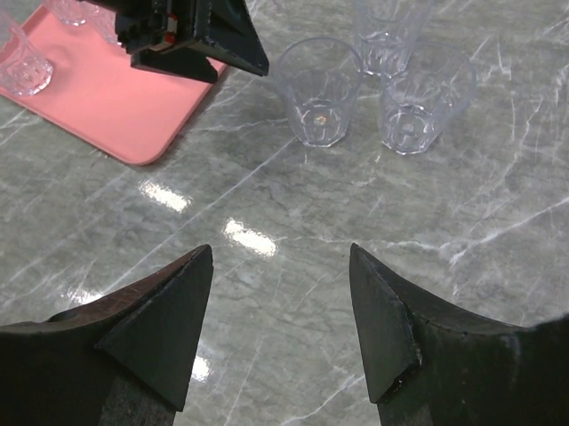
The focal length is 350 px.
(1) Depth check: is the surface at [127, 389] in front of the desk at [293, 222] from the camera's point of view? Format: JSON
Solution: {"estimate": true}
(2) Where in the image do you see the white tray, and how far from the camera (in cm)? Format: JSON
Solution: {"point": null, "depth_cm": null}
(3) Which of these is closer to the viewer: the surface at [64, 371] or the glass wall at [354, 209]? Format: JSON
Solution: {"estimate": null}
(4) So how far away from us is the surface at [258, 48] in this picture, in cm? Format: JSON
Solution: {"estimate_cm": 29.0}
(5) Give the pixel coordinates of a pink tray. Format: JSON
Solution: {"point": [116, 111]}
